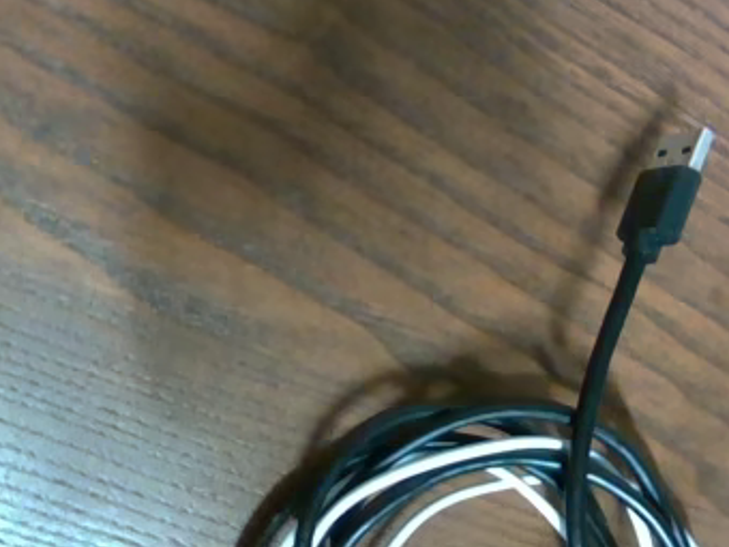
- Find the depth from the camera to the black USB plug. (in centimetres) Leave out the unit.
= 16
